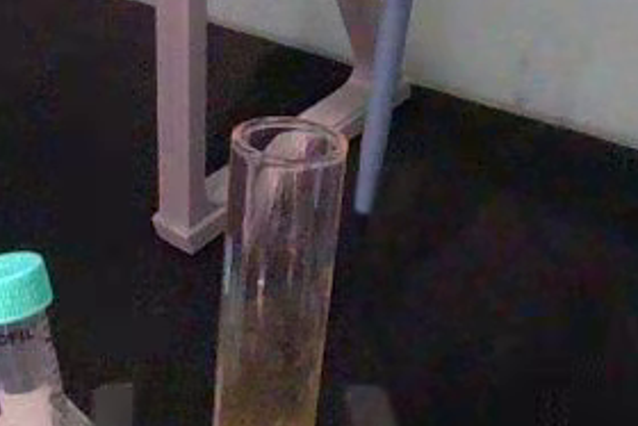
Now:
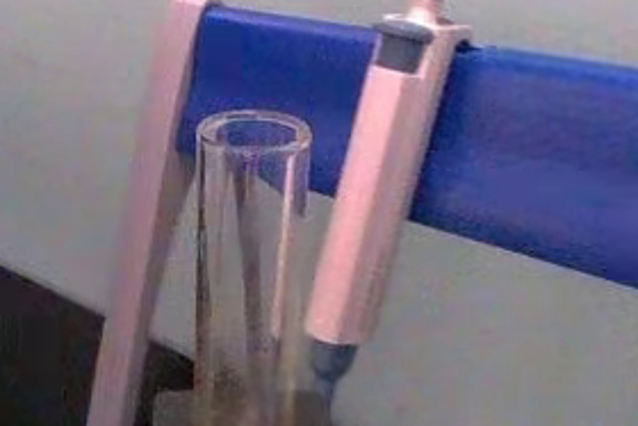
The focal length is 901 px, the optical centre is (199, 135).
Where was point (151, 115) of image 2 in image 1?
out of view
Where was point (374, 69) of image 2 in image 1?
out of view
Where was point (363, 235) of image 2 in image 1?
out of view
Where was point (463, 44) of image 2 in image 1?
out of view
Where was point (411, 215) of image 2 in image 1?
out of view
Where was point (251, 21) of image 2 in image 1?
out of view
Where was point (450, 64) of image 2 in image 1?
out of view
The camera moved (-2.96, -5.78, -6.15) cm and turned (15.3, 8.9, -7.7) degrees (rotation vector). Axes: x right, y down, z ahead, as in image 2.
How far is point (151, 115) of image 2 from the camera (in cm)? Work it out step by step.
Same point in image 1: out of view, so can't triangulate
Depth ≈ 41.5 cm
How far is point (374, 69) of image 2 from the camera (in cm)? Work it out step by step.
Same point in image 1: out of view, so can't triangulate
Depth ≈ 30.9 cm
